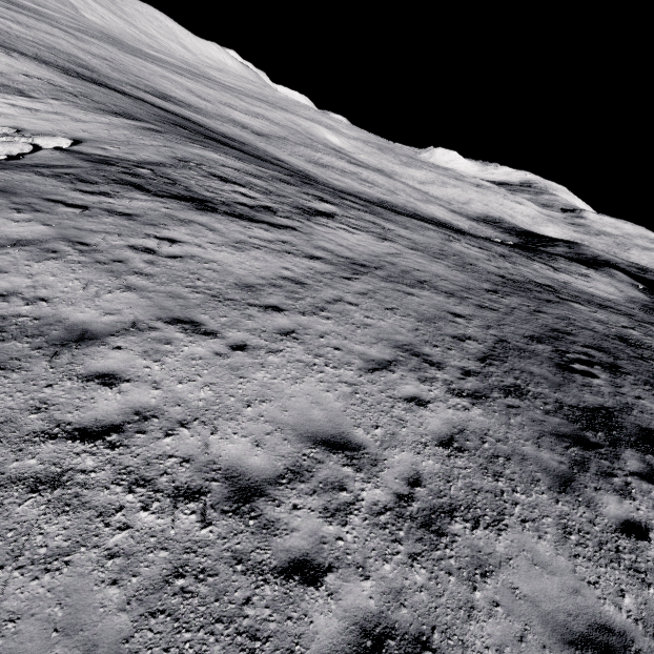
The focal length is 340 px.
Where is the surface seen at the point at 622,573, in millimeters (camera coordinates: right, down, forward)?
(4494, 3740, 5104)

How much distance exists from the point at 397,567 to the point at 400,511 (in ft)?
2.55

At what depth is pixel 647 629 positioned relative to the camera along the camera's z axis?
4.54 m

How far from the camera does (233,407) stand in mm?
5681

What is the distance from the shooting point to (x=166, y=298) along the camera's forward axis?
7583 mm

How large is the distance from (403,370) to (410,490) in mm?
3112

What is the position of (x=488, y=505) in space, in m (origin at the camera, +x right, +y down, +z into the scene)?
(2.66, 2.93, 5.53)

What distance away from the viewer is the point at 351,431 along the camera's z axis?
6.02 m

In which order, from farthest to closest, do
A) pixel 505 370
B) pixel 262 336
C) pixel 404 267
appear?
pixel 404 267
pixel 505 370
pixel 262 336

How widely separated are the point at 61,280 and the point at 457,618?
356 inches

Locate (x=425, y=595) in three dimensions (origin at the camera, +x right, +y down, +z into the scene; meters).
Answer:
(1.23, 3.34, 4.19)

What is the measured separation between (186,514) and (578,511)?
252 inches

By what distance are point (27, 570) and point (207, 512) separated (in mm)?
1733

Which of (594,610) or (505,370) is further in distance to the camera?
(505,370)

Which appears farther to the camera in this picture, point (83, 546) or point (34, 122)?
point (34, 122)

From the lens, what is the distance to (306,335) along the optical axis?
8024mm

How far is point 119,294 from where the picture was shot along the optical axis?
23.6ft

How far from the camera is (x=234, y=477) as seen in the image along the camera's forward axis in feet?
15.5

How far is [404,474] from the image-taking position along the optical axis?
5609 mm

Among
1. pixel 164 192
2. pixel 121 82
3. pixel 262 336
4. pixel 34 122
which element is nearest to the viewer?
pixel 262 336

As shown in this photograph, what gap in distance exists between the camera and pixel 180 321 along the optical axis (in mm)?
7044

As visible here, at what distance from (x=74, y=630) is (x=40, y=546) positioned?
0.94 m

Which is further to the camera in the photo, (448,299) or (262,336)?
(448,299)
